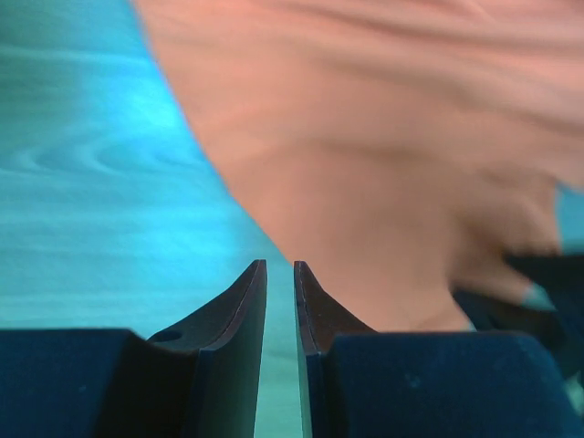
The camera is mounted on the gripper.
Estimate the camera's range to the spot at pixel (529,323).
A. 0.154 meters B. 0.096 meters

A

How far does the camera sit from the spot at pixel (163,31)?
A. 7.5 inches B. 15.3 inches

A

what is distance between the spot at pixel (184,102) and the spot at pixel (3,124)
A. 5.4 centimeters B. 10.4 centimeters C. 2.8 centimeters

B

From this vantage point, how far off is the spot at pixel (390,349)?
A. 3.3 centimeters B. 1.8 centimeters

A

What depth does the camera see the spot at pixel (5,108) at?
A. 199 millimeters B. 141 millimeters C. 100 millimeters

A

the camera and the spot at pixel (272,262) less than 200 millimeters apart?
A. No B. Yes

A

